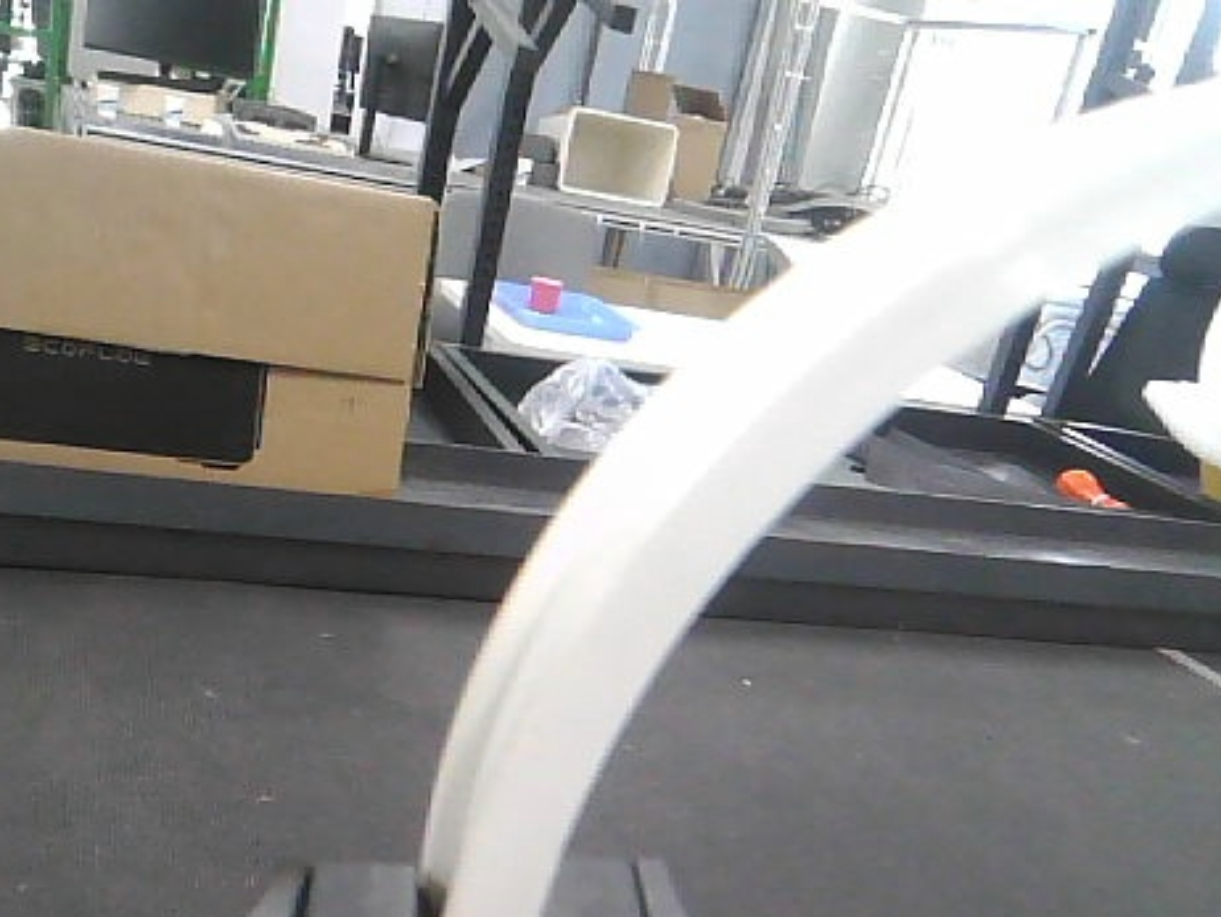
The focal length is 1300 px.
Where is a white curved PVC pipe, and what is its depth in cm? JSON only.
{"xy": [802, 371], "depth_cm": 9.0}
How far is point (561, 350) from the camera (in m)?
2.112
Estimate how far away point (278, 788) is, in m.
0.709
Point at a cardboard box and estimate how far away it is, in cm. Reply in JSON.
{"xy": [27, 297], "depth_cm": 84.0}
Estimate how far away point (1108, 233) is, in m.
0.088
